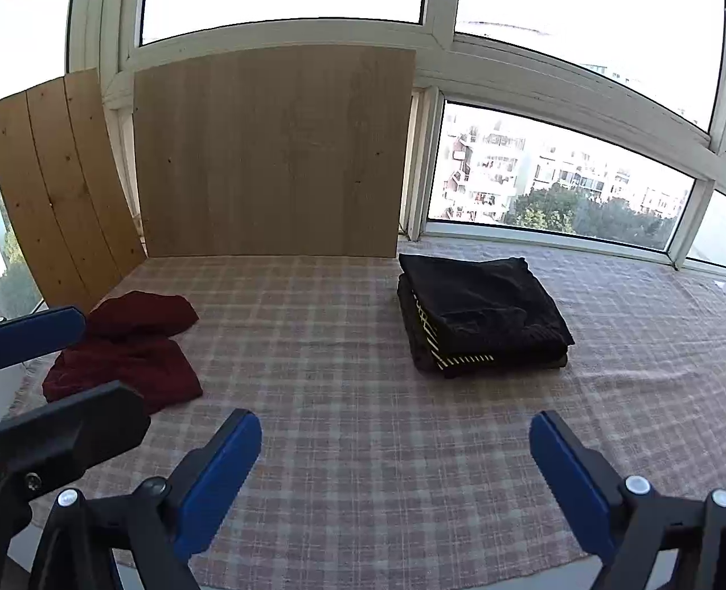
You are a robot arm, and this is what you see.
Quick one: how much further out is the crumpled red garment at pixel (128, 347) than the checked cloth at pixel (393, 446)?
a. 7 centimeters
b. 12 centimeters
a. 7 centimeters
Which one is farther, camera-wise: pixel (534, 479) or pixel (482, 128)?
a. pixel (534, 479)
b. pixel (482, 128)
b. pixel (482, 128)
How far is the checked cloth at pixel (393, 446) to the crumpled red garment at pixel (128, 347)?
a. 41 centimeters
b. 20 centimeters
a. 41 centimeters
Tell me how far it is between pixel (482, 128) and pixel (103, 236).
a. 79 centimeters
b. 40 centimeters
a. 79 centimeters
